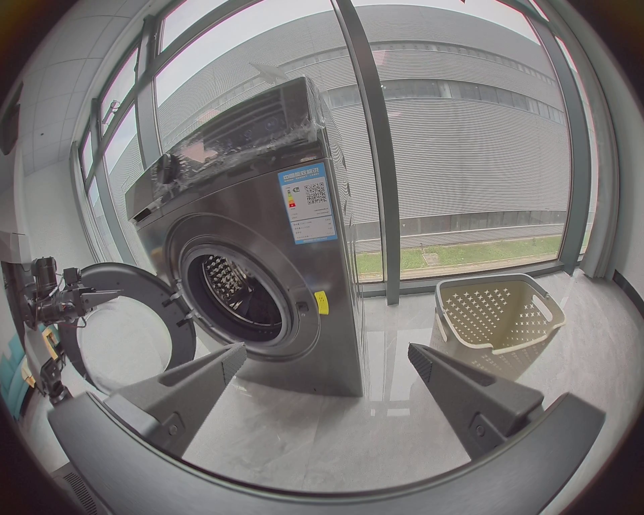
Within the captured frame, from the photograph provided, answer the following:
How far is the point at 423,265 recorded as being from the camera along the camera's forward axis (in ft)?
2.973

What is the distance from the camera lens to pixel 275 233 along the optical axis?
26.7cm

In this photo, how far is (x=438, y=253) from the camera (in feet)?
2.815

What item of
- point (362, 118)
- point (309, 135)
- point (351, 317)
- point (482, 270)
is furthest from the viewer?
point (482, 270)

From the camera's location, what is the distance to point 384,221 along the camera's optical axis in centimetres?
74.1

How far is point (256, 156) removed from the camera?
211 mm

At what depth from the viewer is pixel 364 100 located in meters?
0.566

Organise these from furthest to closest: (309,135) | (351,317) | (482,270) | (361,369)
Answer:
(482,270), (361,369), (351,317), (309,135)

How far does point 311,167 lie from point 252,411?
0.805m

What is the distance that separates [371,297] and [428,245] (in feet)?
1.450

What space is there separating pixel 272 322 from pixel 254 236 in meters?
0.334

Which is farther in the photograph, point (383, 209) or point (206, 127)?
point (383, 209)

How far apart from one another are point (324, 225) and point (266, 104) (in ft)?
0.620

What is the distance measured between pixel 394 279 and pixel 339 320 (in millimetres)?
615

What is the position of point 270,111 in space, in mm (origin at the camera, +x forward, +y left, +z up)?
(183, 68, 192)

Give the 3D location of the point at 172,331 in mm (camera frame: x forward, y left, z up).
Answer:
(387, 435, -217)

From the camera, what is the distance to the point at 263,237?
0.276 metres

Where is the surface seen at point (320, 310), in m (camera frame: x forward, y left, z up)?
(0.325, 0.003, -0.101)

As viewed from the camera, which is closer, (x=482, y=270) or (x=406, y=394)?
(x=406, y=394)

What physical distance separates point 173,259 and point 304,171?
0.404m

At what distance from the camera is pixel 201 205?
0.268 meters

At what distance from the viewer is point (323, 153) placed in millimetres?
204

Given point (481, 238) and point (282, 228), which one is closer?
point (282, 228)
